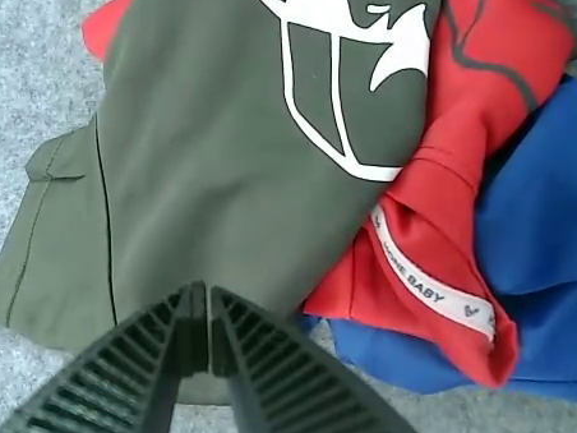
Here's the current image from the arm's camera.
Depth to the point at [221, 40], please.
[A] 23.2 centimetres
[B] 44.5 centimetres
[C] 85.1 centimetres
A
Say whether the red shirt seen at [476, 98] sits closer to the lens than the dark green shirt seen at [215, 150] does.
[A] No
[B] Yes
B
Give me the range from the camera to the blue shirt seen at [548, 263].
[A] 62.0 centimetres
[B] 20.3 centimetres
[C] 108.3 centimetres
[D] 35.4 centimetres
B
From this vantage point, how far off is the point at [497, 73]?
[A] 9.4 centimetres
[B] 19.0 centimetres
B
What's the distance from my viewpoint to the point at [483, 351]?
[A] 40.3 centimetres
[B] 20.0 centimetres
B
